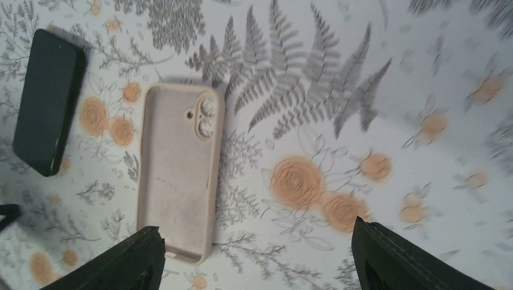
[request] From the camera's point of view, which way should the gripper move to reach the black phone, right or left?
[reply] left
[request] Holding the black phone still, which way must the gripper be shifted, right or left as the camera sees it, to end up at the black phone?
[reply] left
